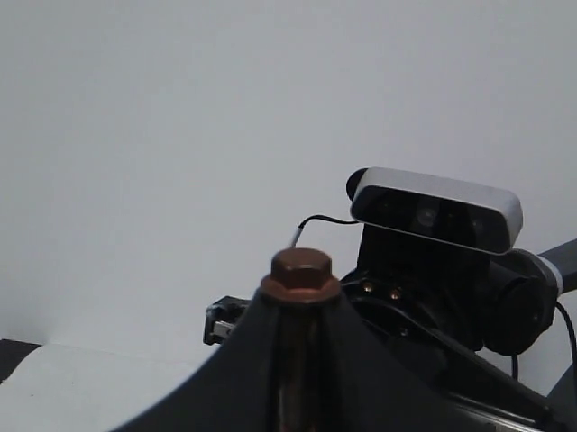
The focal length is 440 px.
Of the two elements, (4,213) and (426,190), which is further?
(4,213)

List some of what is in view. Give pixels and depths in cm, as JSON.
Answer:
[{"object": "copper bolt", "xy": [299, 280], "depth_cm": 10.4}]

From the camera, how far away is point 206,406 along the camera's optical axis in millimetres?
66

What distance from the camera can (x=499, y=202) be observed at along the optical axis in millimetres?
209

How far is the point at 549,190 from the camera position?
57.8 centimetres

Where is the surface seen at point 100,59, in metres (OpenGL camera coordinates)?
(-0.256, 0.186, -0.610)

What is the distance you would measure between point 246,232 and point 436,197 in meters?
0.462

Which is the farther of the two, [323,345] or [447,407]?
[323,345]

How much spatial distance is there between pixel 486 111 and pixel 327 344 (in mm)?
543

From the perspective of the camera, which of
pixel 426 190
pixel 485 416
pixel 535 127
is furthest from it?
pixel 535 127

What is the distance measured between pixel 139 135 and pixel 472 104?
447 mm

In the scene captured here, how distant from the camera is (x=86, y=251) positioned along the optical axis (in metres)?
0.689

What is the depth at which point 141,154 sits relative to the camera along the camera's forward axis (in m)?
0.637

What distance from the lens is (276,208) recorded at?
2.082 ft

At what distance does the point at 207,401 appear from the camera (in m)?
0.068

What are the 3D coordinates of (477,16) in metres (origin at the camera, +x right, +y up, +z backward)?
(0.224, 0.215, -0.535)

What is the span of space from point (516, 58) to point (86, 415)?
711 mm

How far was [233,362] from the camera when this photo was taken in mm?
80
